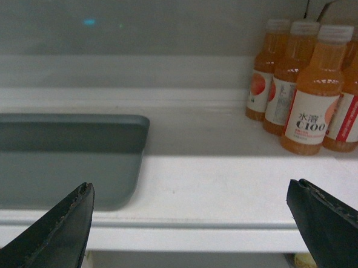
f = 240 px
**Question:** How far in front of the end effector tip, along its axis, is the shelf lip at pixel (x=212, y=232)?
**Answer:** 10.7 cm forward.

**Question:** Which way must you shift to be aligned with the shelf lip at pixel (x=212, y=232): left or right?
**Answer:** Right, that's it.

